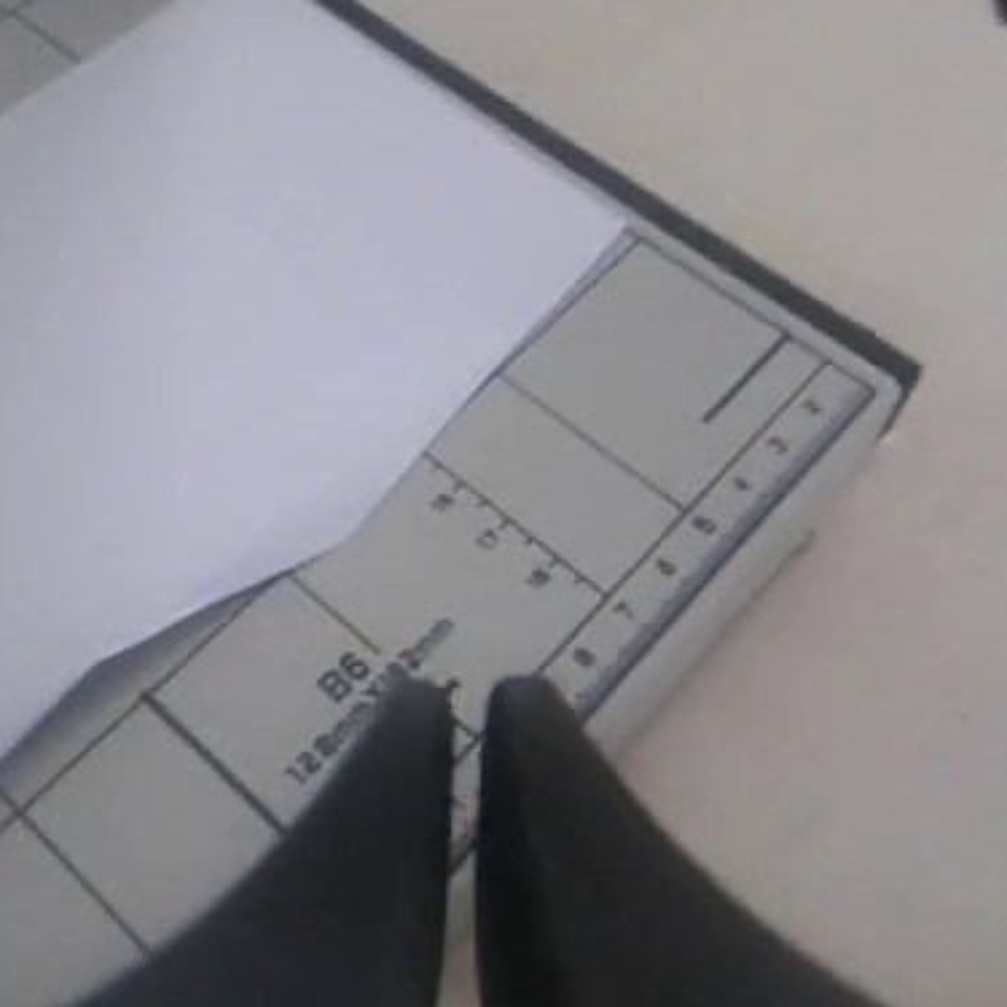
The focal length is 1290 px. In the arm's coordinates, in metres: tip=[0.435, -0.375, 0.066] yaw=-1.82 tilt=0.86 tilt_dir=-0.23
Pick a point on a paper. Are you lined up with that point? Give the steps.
Paper: pixel (116, 361)
Where the gripper would land if it went straight down: (463, 904)
Error right in the picture ~ -0.060 m
Error up in the picture ~ 0.089 m
Picture right, in the arm's axes = (cos(yaw), sin(yaw)) = (cos(-1.82), sin(-1.82)) = (-0.247, -0.969)
Picture up, in the arm's axes = (-sin(yaw), cos(yaw)) = (0.969, -0.247)
Move = error right * picture right + error up * picture up = -0.060 * (-0.247, -0.969) + 0.089 * (0.969, -0.247) = (0.101, 0.036) m
Goal = tip + move = (0.435, -0.375) + (0.101, 0.036) = (0.536, -0.339) m
Length of the move = sqrt(0.101**2 + 0.036**2) = 0.107 m
Lined up (within 0.02 m)? 0.107 >= 0.02, so no
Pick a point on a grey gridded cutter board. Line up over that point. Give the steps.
Grey gridded cutter board: pixel (659, 449)
Where the gripper would land if it went straight down: (463, 904)
Error right in the picture ~ 0.031 m
Error up in the picture ~ 0.073 m
Picture right, in the arm's axes = (cos(yaw), sin(yaw)) = (cos(-1.82), sin(-1.82)) = (-0.247, -0.969)
Picture up, in the arm's axes = (-sin(yaw), cos(yaw)) = (0.969, -0.247)
Move = error right * picture right + error up * picture up = 0.031 * (-0.247, -0.969) + 0.073 * (0.969, -0.247) = (0.063, -0.048) m
Goal = tip + move = (0.435, -0.375) + (0.063, -0.048) = (0.498, -0.423) m
Length of the move = sqrt(0.063**2 + (-0.048)**2) = 0.079 m
Lined up before the move (within 0.02 m)? 0.079 >= 0.02, so no
